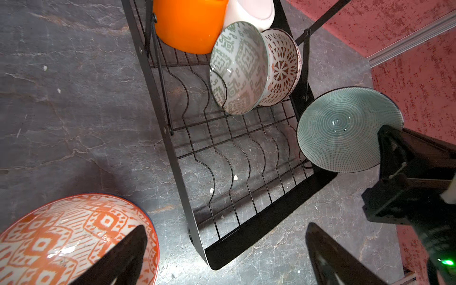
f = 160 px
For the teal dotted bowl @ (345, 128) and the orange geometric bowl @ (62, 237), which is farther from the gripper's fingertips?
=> the teal dotted bowl
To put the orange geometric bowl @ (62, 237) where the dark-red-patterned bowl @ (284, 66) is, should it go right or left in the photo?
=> right
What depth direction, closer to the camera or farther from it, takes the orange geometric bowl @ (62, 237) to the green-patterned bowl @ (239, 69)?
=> farther
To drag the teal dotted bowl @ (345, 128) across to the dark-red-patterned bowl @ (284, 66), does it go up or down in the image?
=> up
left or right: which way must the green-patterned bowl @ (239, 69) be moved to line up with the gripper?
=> left
